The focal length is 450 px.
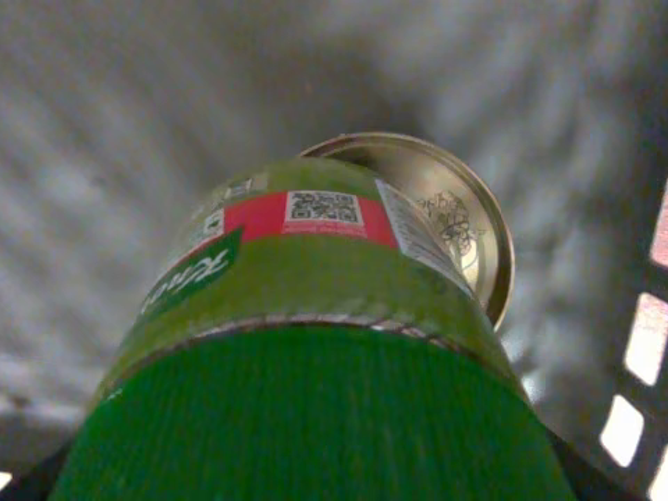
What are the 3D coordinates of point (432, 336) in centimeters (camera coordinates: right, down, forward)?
(1.3, 1.2, 6.2)

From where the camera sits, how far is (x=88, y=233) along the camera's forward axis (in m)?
0.166

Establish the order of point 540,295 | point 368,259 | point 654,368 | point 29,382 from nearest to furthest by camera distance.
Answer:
1. point 368,259
2. point 654,368
3. point 540,295
4. point 29,382

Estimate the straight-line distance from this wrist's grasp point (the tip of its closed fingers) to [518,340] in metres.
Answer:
0.100

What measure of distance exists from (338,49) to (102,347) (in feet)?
0.475

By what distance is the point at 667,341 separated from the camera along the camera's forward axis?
13.1 cm

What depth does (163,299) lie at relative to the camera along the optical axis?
0.074 metres

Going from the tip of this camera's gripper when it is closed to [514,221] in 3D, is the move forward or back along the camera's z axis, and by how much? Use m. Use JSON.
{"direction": "forward", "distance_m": 0.059}

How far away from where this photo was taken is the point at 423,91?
5.70 inches

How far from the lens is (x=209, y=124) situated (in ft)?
0.500

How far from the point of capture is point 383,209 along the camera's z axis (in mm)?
86

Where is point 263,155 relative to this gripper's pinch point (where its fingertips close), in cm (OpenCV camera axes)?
(-2.1, -6.7, 5.9)

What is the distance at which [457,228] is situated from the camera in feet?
0.477

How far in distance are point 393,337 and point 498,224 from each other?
9.6cm

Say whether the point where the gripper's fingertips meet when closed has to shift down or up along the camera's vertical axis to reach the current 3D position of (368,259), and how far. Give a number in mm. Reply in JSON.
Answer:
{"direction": "up", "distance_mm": 33}

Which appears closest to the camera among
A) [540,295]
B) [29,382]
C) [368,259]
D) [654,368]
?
[368,259]

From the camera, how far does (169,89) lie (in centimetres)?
15.1

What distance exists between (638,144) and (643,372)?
0.224ft

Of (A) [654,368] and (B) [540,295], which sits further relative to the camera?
(B) [540,295]

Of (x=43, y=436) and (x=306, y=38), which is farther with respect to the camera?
(x=43, y=436)

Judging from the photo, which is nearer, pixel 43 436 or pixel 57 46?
pixel 57 46

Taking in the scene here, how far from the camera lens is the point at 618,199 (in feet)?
0.467

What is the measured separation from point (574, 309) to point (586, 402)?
0.032 metres

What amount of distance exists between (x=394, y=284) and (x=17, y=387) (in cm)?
19.6

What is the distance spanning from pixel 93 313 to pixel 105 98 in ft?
0.270

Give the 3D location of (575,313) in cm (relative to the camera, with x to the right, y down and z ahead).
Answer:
(8.3, 2.2, 15.8)

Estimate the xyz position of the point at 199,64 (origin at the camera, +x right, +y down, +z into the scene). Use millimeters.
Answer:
(-45, -62, 149)
